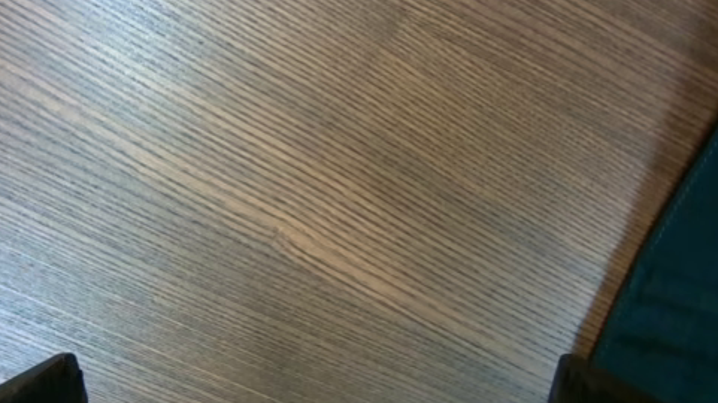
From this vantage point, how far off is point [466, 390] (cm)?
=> 20.5 cm.
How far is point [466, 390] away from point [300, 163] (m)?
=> I'd say 0.117 m.
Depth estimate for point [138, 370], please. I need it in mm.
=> The depth is 186 mm.
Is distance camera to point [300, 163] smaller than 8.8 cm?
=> No
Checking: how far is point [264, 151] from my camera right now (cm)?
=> It's about 18.0 cm away.
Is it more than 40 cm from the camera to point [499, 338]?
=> No
